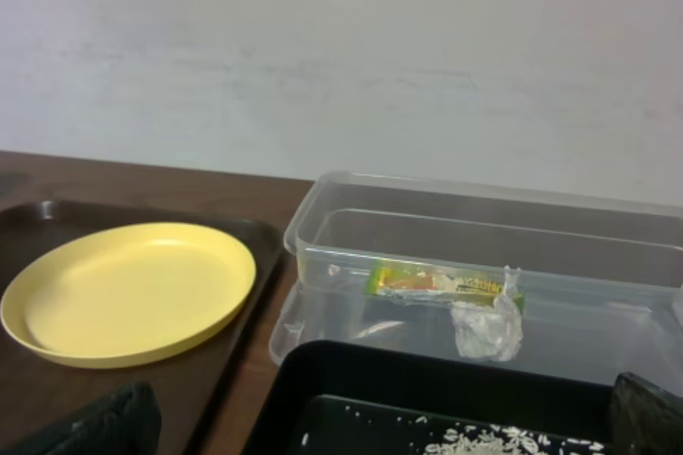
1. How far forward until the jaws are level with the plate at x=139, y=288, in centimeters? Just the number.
25.9
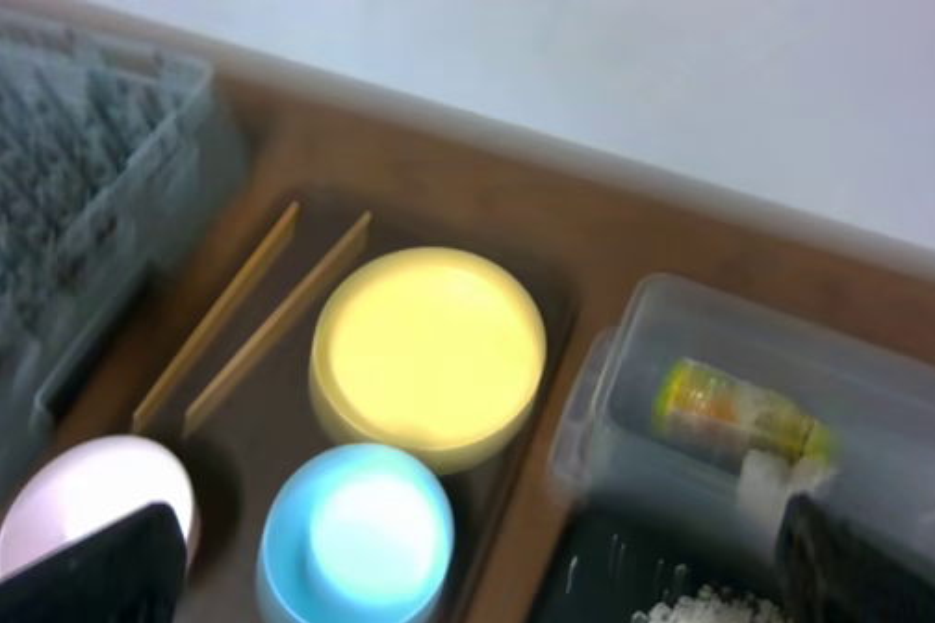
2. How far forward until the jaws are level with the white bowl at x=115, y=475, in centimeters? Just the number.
26.7
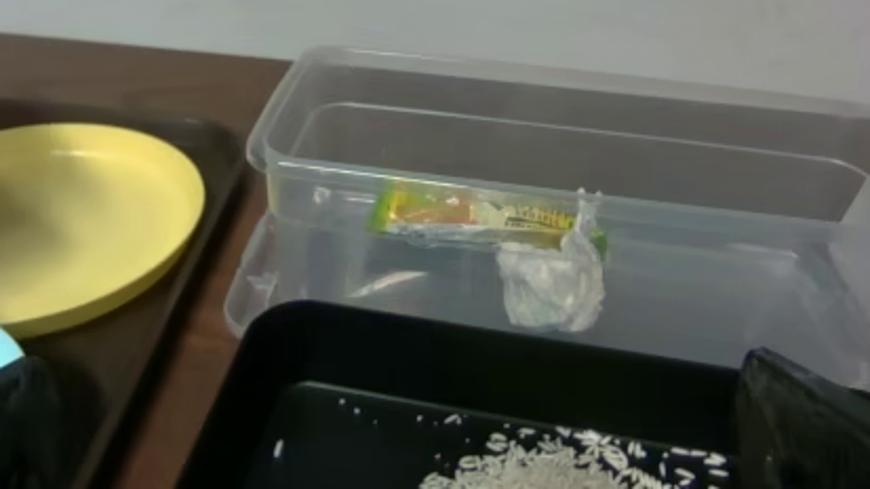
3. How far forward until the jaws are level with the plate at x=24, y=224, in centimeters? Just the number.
25.7
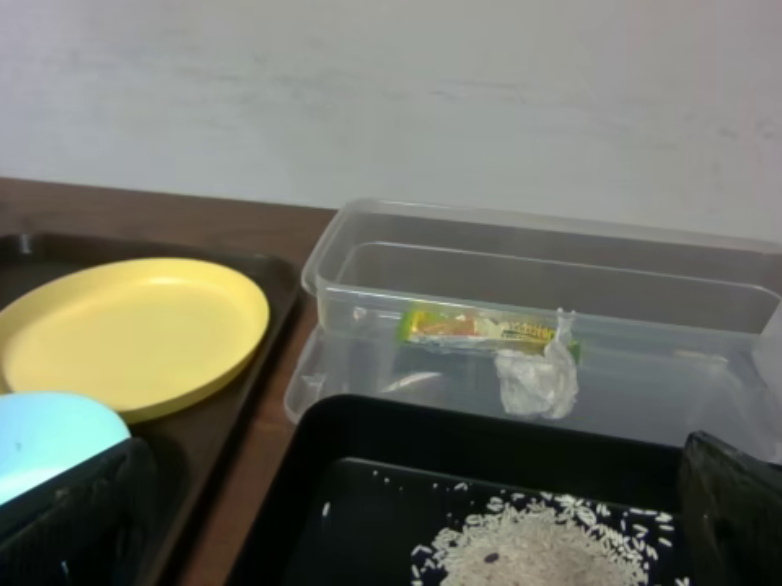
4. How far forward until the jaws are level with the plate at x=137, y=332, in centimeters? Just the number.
26.2
